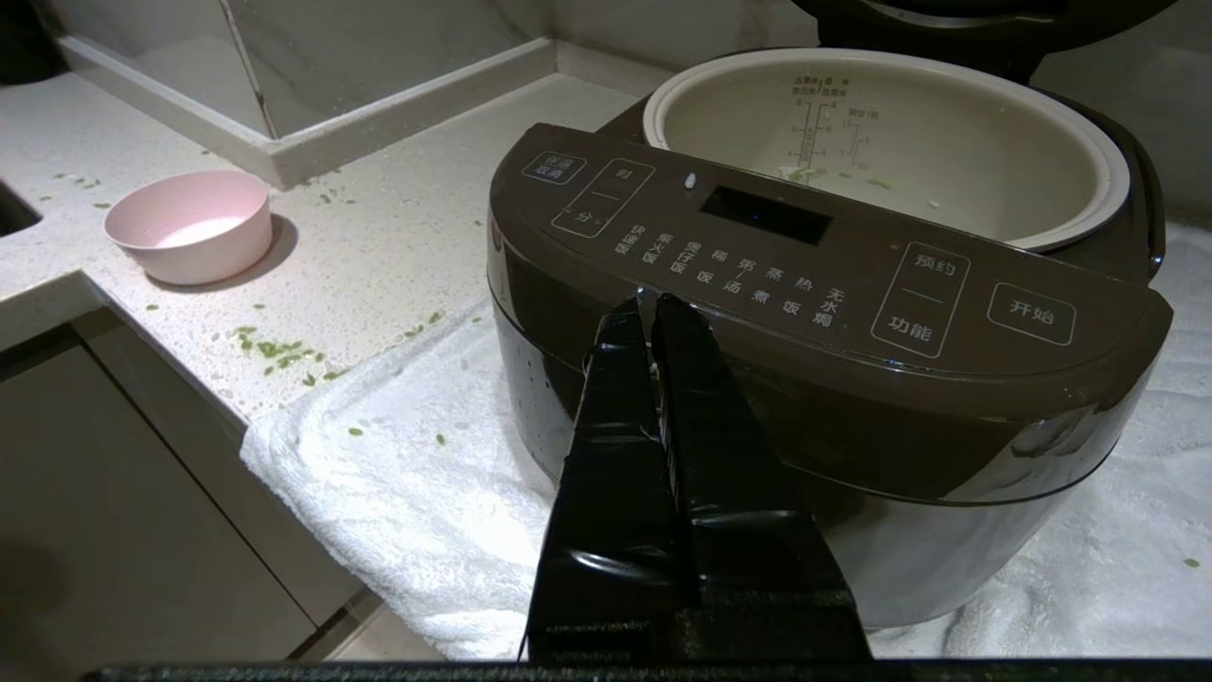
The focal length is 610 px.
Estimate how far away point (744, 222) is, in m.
0.206
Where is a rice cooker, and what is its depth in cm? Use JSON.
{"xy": [970, 301], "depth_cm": 17.6}
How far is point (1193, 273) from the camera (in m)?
0.469
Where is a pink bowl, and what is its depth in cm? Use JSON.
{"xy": [187, 224], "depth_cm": 54.5}
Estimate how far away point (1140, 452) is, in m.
0.370
